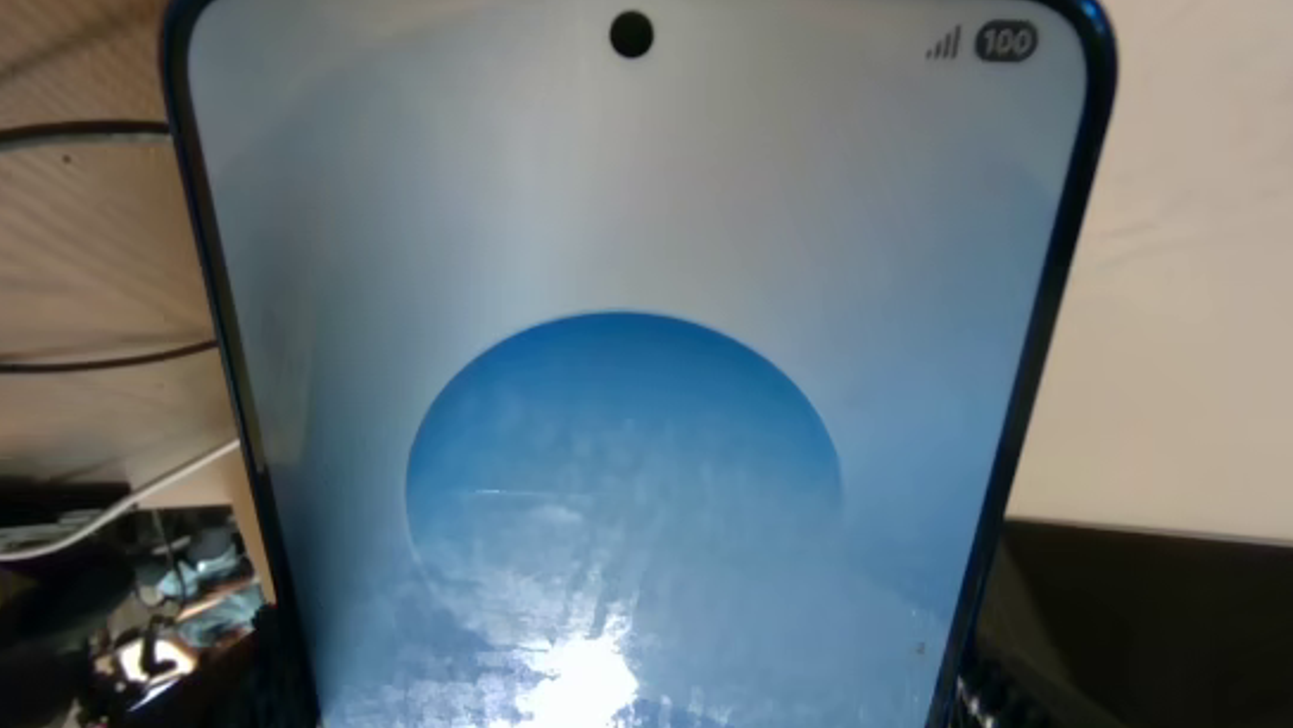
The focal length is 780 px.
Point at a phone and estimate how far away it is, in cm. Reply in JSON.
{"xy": [638, 215], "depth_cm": 6.8}
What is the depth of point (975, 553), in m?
0.08
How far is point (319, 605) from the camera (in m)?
0.09
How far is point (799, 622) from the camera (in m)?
0.09
